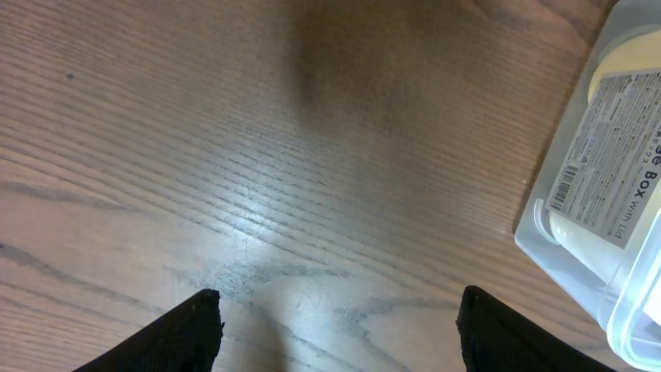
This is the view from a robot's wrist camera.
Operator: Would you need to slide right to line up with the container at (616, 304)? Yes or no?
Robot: Yes
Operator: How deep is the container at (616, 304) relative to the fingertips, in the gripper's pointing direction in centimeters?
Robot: 3.8
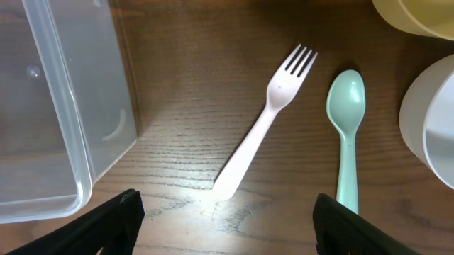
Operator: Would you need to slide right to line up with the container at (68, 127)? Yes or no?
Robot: No
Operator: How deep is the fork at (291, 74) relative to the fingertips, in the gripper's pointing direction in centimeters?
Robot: 13.0
